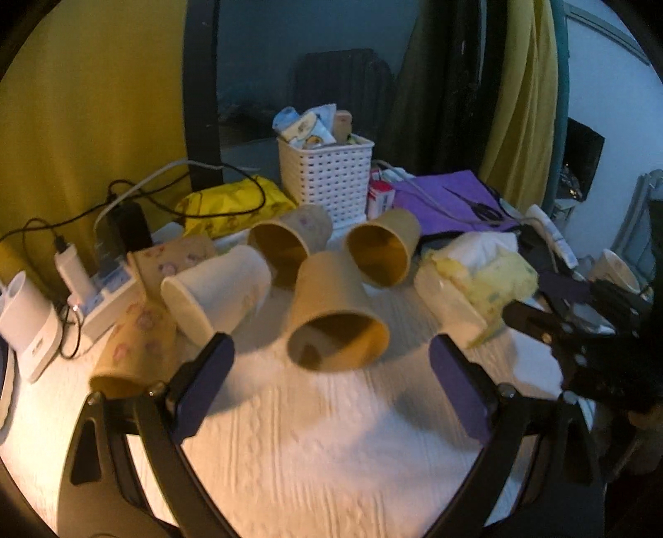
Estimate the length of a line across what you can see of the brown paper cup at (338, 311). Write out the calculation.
Real size ≈ 9.8 cm
Opposite edges: (337, 370), (341, 251)
Apparent size = √((341 − 337)² + (370 − 251)²) = 119 px
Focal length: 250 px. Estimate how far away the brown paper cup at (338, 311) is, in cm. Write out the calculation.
Distance from the camera = focal length × real size ÷ apparent size = 250 × 9.8 ÷ 119 = 20.6 cm
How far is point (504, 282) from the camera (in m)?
0.19
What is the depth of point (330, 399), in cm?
17.0
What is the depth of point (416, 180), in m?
0.38
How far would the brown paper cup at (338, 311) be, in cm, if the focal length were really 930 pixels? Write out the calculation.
Distance from the camera = focal length × real size ÷ apparent size = 930 × 9.8 ÷ 119 = 76.6 cm
